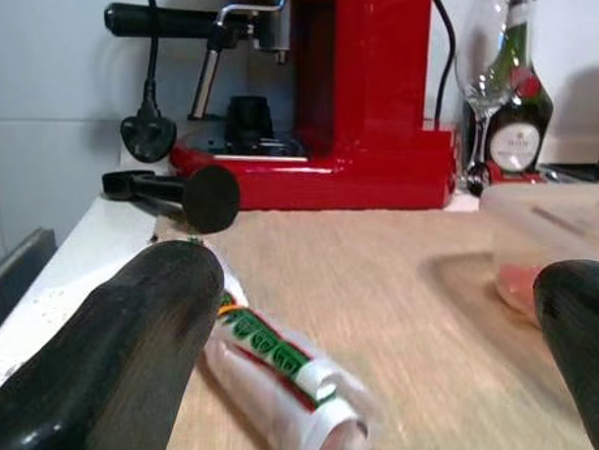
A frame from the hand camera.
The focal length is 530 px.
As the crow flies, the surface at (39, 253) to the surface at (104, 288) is 57.9 cm.
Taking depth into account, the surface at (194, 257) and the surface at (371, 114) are 38.1 cm apart.
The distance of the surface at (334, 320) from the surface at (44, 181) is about 48.6 cm.
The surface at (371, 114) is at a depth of 45.2 cm.
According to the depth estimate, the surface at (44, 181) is 62.6 cm from the camera.
